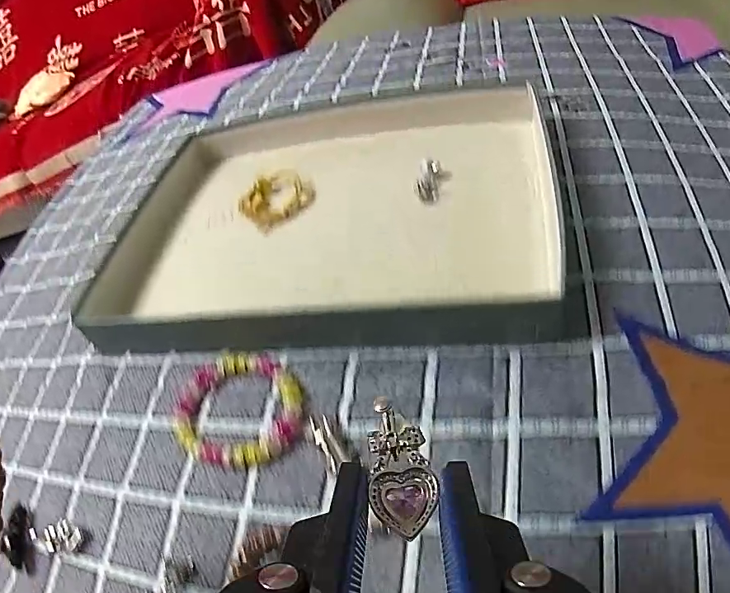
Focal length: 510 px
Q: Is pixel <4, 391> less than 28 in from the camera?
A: yes
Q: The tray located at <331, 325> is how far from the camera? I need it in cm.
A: 24.3 cm
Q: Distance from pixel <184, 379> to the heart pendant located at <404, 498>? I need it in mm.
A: 194 mm
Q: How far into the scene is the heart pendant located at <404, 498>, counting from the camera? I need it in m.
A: 0.120 m
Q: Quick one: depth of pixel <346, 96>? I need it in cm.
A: 46.5 cm
